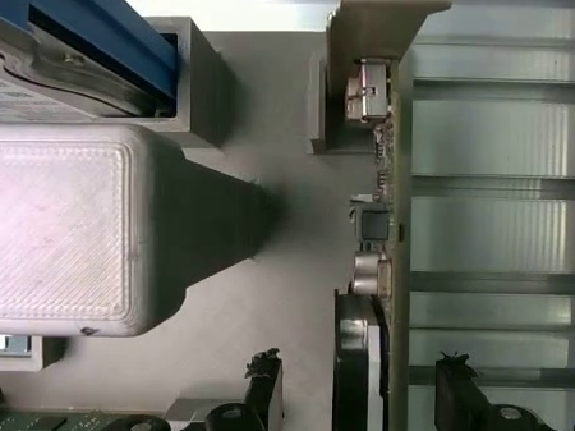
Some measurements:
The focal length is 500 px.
The estimated depth of pixel [352, 155] from the camera is 20.2 cm.
A string stretched from pixel [45, 229] to pixel [352, 155] would measure 14.9 cm.
In this image, the depth of pixel [45, 229] is roughly 6.7 cm.
Looking at pixel [574, 64] and pixel [203, 195], the one further back is pixel [574, 64].
